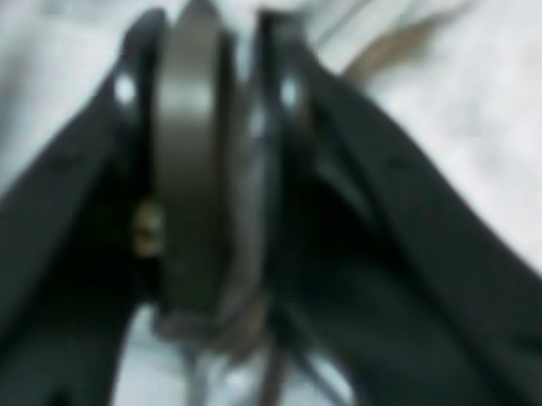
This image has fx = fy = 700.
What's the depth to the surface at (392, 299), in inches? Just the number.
3
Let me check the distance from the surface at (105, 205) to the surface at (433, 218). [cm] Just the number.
4
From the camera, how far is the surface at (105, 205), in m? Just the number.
0.08
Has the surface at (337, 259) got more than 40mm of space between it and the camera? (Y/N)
Y
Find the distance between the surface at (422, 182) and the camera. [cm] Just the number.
8
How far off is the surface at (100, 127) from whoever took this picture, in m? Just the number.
0.09
